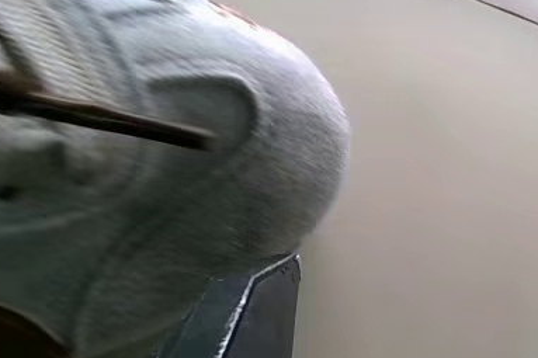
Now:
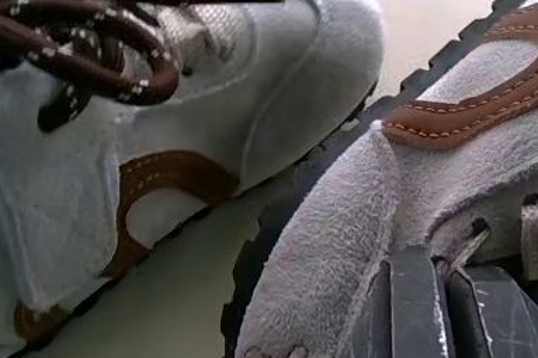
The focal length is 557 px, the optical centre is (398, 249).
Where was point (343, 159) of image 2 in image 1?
out of view
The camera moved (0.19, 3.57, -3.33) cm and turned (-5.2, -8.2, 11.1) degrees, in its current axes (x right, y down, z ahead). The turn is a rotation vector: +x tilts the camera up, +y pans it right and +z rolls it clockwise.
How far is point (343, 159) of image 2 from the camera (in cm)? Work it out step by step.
Same point in image 1: out of view, so can't triangulate
Estimated depth: about 11.4 cm
